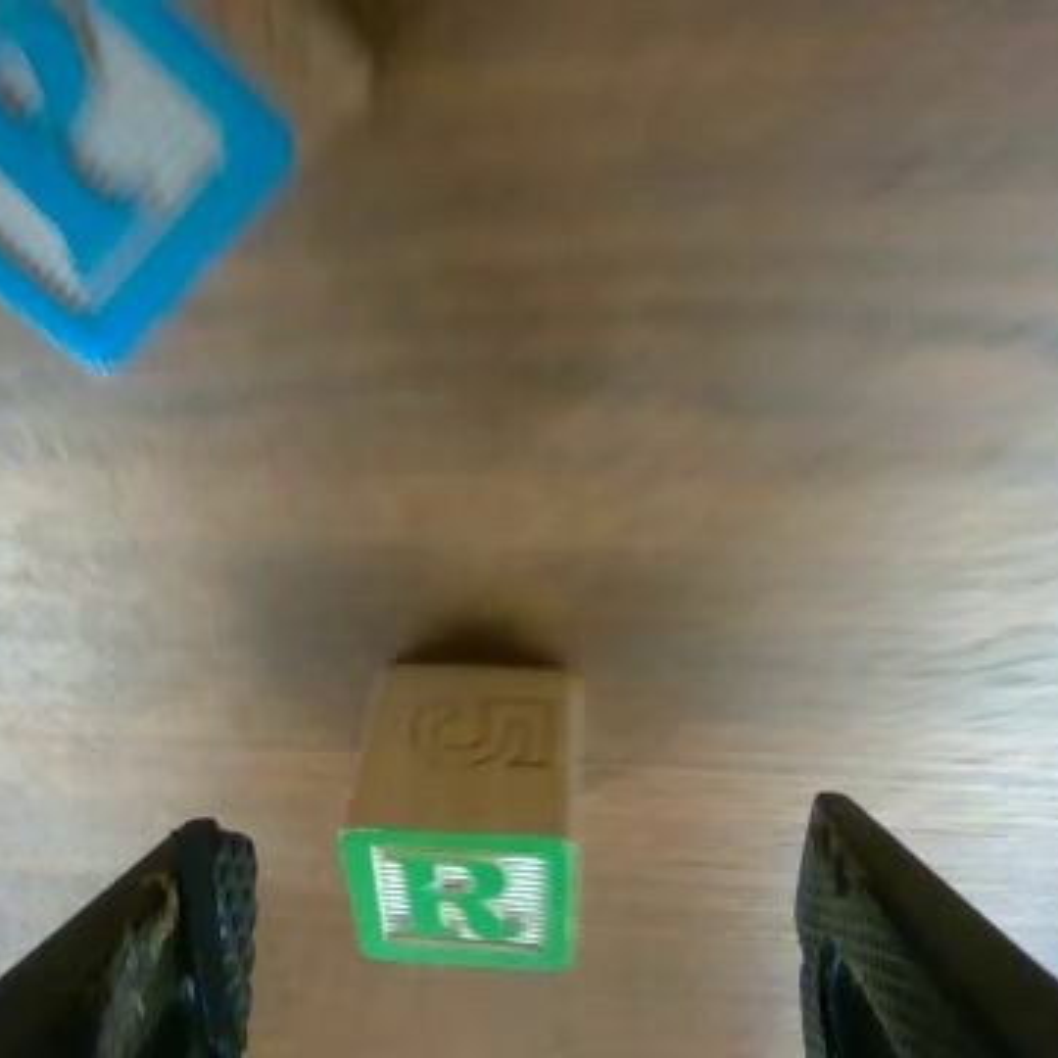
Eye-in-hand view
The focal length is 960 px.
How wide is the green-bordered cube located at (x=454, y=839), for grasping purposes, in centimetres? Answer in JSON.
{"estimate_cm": 2.6}
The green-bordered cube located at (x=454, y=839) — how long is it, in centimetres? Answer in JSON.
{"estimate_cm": 3.9}
